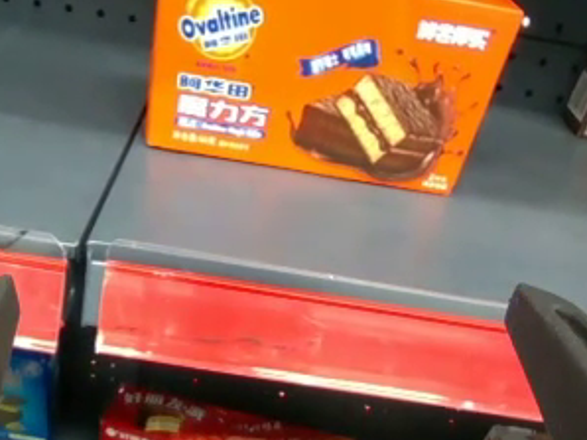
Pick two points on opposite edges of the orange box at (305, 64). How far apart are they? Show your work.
True size ≈ 17.6 cm
Edges: (154, 41), (491, 93)
Size in pixels = √((491 - 154)² + (93 - 41)²) = 341 px
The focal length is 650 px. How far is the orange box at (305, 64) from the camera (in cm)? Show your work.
Distance = focal length · true size / size in pixels = 650 · 17.6 / 341 = 33.5 cm
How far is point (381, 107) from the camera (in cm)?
34.7
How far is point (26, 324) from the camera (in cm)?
28.3
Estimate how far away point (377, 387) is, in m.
0.30
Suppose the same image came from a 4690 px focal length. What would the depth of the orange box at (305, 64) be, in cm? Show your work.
Distance = focal length · true size / size in pixels = 4690 · 17.6 / 341 = 242.1 cm
